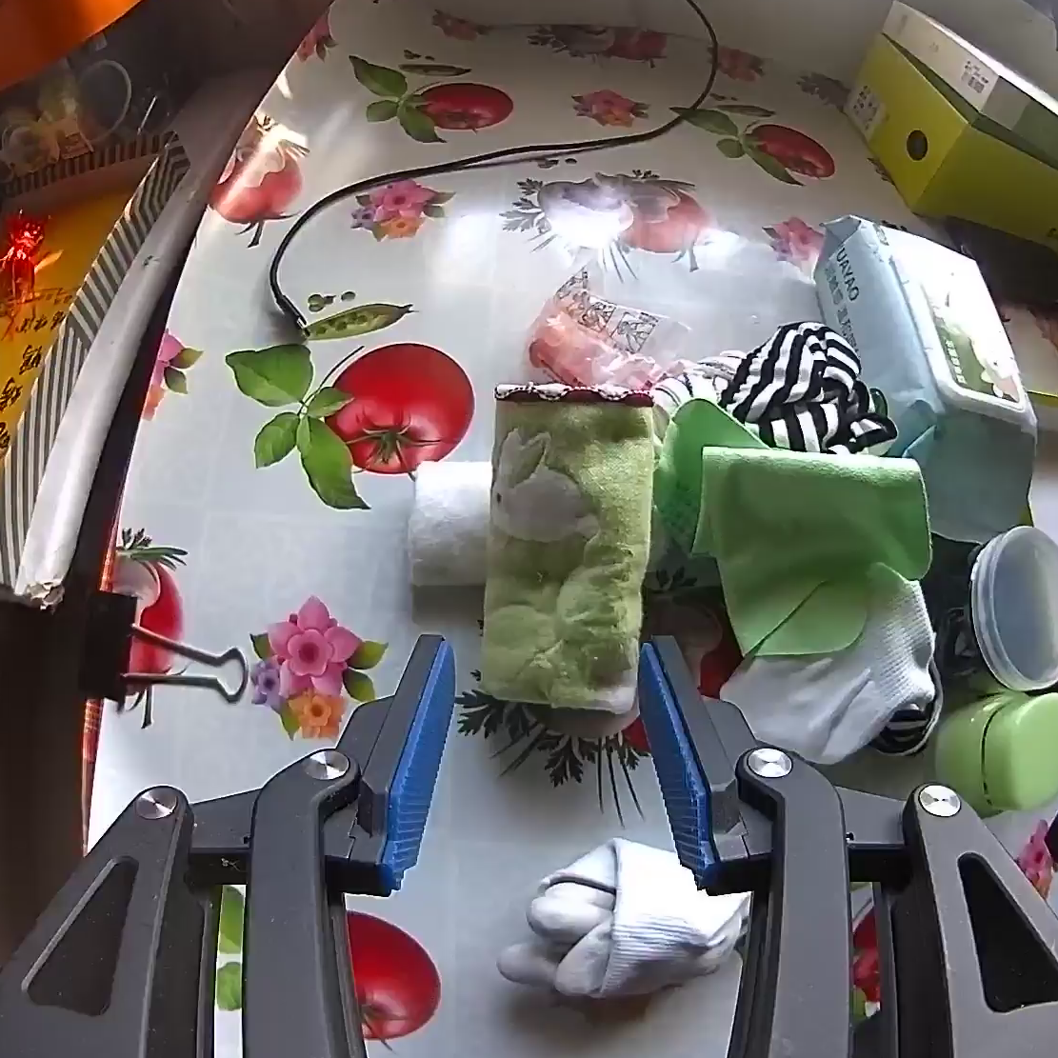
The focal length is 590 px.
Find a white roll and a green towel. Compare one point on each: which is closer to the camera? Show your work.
White roll: at (451, 507), depth: about 22.2 cm
Green towel: at (568, 537), depth: about 19.1 cm
Comparison: 19.1 < 22.2
Closer to the camera: green towel
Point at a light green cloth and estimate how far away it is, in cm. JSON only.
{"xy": [795, 529], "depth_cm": 19.7}
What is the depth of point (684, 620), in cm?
23.2
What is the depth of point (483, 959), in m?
0.181
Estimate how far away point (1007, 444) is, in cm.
20.9
